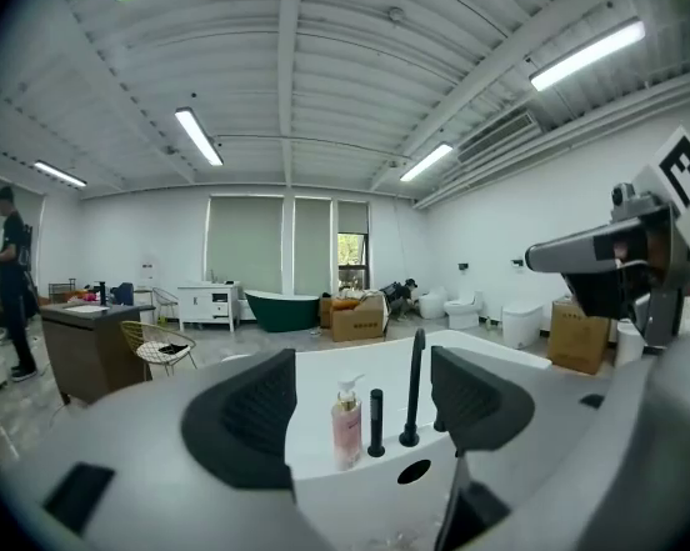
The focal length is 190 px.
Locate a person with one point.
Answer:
(9, 277)

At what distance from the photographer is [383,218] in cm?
397.7

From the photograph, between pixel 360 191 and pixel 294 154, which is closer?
pixel 294 154

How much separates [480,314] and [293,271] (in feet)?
11.858

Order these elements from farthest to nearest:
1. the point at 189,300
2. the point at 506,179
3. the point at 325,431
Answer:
the point at 189,300
the point at 506,179
the point at 325,431

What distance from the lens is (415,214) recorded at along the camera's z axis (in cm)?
412.6

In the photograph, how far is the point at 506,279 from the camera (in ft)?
7.713

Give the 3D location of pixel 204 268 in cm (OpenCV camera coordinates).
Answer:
(-269.2, -9.9, 320.1)

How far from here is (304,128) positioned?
6.638 ft

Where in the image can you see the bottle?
[348,425]

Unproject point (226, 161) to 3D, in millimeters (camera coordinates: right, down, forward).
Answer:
(-2052, -1878, 2619)

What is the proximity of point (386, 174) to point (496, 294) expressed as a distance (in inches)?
108.70

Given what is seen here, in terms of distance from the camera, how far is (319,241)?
12.569 feet

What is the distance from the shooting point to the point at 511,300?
226.8cm

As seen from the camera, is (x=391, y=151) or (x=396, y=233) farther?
(x=396, y=233)

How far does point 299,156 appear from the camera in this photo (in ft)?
8.862

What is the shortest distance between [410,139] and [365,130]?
63.1 centimetres

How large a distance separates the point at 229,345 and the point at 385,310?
2252 millimetres

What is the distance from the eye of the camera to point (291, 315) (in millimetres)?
3011
